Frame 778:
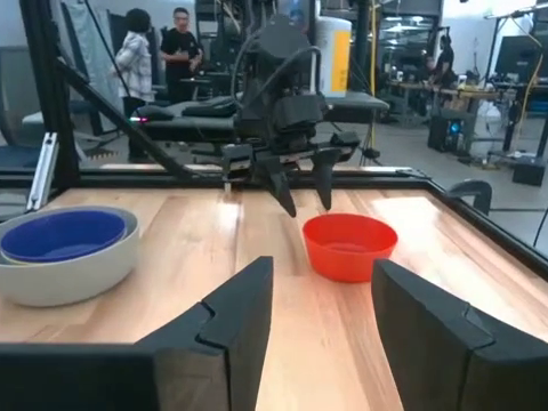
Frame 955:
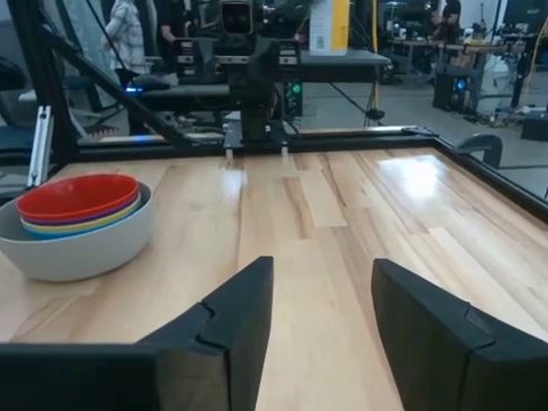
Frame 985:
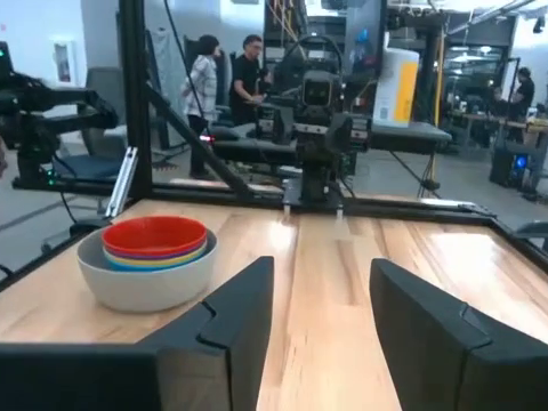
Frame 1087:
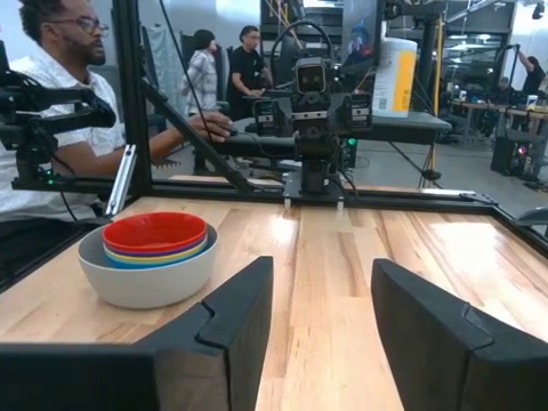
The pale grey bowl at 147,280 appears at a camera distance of 16 inches.
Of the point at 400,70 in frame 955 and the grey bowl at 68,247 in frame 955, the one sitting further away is the point at 400,70 in frame 955.
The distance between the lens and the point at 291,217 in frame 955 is 20 inches.
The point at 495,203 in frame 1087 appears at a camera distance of 31 inches.
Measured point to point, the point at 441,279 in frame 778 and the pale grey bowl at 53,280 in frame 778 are 18 inches apart.
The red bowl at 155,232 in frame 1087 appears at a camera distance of 20 inches.
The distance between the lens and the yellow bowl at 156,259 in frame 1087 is 17 inches.
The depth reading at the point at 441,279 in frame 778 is 19 inches.
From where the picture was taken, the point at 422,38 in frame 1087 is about 54 inches away.
